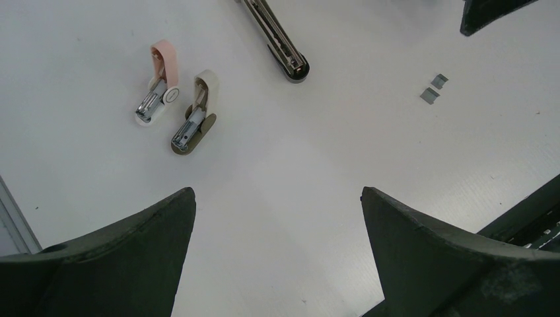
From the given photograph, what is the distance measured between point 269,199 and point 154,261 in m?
0.242

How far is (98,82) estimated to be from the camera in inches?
14.37

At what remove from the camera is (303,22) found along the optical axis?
360 millimetres

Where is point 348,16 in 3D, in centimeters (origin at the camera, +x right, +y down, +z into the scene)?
(8.3, -18.2, 35.8)

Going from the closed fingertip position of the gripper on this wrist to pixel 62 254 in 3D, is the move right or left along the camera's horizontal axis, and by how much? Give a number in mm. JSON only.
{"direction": "left", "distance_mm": 49}

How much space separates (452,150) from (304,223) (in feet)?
0.642

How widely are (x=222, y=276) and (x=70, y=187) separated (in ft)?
0.729

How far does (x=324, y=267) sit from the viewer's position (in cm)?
33.0

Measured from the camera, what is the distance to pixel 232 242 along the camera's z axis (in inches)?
13.31

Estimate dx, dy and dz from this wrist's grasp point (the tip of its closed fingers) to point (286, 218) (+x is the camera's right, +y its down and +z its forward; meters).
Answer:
(0.008, 0.051, 0.188)

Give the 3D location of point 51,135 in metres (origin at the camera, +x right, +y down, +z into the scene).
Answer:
(-0.296, -0.033, 0.361)

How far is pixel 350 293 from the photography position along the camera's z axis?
1.069ft

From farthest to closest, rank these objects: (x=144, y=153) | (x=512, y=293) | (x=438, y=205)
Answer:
(x=144, y=153), (x=438, y=205), (x=512, y=293)

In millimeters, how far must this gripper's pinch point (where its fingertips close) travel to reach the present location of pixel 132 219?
71

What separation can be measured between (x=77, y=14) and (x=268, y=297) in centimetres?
44.0

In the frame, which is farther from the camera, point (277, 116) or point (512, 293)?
point (277, 116)

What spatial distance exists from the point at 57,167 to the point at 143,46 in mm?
188

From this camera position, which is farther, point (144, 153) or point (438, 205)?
point (144, 153)

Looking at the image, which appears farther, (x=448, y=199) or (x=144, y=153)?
(x=144, y=153)

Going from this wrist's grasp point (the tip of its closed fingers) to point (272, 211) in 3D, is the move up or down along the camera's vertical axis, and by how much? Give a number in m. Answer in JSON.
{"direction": "down", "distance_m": 0.042}

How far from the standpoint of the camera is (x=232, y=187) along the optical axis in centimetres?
34.4

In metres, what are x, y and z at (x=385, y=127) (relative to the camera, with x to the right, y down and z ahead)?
(0.125, -0.041, 0.343)

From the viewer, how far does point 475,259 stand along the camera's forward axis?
63 mm

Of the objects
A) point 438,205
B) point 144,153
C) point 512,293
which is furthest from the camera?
point 144,153

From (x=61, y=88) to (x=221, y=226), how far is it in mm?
277

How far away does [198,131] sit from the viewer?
1.124 feet

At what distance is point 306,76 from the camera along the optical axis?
0.351 metres
